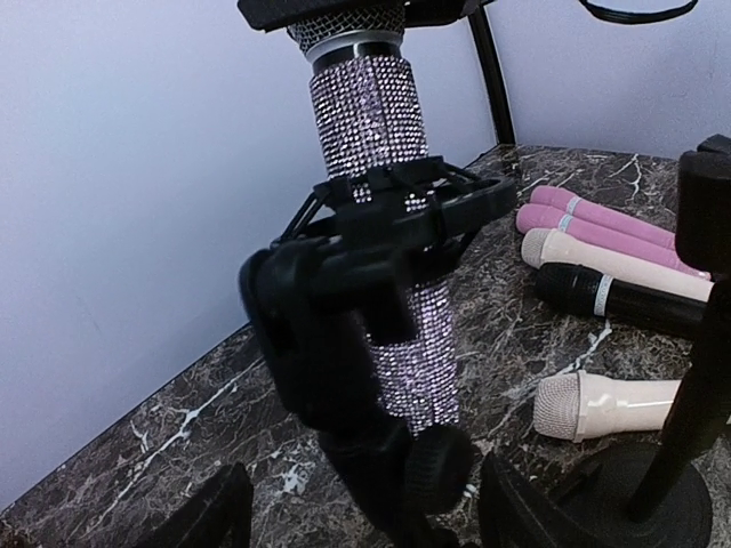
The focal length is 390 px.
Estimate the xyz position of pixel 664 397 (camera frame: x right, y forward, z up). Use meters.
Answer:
(0.203, 0.194, -0.081)

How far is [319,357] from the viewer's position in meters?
0.104

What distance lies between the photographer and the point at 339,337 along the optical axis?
0.341 feet

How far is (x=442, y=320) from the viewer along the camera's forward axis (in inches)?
5.61

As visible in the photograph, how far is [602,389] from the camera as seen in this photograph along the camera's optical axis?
0.209 meters

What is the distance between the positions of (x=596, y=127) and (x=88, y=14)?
0.850m

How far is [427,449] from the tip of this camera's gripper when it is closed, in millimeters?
44

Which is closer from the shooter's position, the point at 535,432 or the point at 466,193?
the point at 466,193

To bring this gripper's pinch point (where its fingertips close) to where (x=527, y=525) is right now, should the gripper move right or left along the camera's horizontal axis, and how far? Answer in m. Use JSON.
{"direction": "right", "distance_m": 0.031}

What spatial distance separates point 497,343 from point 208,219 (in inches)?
14.38

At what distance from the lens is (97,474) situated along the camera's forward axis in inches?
13.29

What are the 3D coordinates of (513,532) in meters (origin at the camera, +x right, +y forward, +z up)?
(0.034, 0.068, -0.056)

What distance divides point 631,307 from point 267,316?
12.11 inches

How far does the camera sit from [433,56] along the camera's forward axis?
25.14 inches

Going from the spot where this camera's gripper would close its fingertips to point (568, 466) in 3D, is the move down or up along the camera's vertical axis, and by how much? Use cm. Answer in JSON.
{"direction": "down", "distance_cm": 7.5}

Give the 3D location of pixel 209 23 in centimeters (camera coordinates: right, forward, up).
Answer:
(-18.4, 40.0, 31.7)

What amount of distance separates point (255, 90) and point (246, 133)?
59mm

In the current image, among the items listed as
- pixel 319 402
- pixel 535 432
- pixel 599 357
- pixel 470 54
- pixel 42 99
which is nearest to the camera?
pixel 319 402

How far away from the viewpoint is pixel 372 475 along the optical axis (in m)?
0.126

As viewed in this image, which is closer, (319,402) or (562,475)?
(319,402)

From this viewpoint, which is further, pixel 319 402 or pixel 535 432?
pixel 535 432

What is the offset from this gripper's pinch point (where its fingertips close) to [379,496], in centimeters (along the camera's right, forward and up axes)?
(0.6, 3.7, -2.8)

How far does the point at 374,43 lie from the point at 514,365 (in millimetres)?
274

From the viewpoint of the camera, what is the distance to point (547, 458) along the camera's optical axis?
228 mm

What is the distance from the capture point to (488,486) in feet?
0.281

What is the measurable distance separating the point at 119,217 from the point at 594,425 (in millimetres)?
496

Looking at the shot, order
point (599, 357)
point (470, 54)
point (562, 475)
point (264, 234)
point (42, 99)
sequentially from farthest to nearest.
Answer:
1. point (470, 54)
2. point (264, 234)
3. point (42, 99)
4. point (599, 357)
5. point (562, 475)
